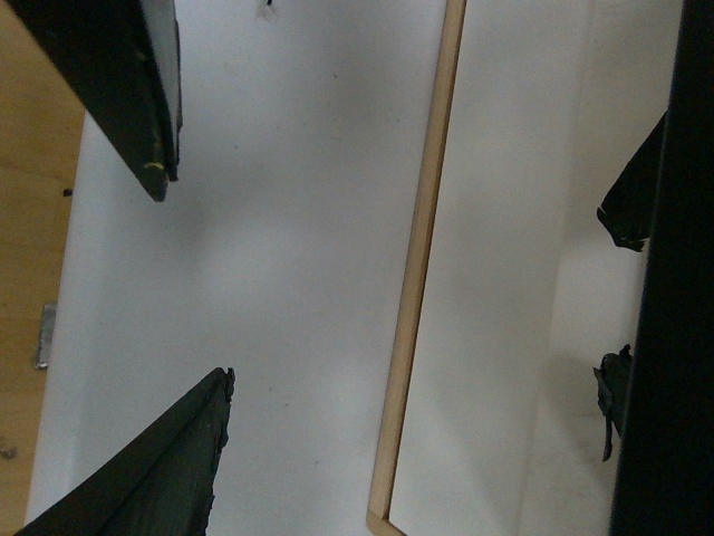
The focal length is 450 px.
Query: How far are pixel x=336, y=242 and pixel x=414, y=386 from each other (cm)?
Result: approximately 9.3 cm
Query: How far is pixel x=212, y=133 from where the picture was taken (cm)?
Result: approximately 18.9 cm
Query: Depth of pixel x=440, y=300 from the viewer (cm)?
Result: approximately 24.3 cm
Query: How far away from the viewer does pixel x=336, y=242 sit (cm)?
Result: approximately 22.9 cm
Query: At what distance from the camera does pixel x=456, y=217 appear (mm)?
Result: approximately 240 mm
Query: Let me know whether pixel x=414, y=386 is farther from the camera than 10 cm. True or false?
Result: true
